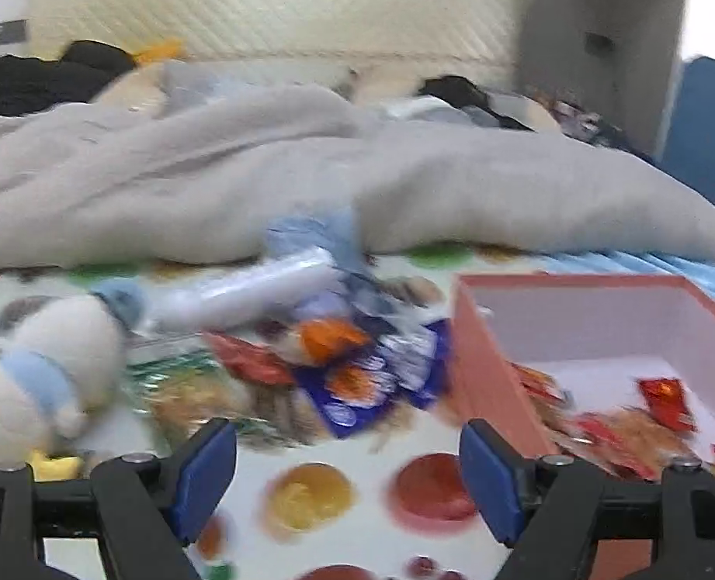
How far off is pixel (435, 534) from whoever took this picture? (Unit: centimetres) Its depth is about 44.2cm.
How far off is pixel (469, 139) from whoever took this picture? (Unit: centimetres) Its depth is about 107.4cm.
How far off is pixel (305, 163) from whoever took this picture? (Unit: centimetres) Its depth is about 88.6cm.
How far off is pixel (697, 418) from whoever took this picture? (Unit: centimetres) Its depth is about 57.0cm.
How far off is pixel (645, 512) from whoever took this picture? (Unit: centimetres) Its depth is about 8.7cm.
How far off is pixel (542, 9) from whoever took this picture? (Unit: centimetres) Its depth is about 196.6cm.
